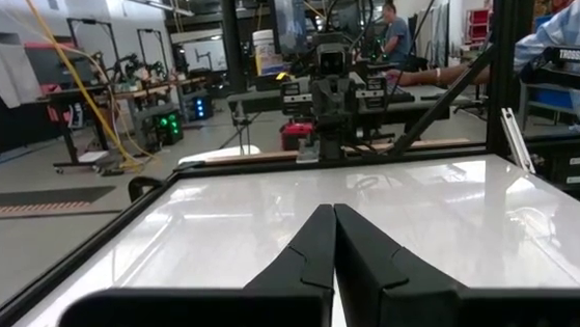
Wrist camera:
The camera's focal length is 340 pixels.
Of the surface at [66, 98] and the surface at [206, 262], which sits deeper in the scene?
the surface at [66, 98]
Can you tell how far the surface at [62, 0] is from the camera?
448 cm
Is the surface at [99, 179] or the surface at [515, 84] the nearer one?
the surface at [515, 84]
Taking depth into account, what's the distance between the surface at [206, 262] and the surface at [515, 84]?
73 cm
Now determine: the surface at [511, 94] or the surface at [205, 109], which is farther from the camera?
the surface at [205, 109]
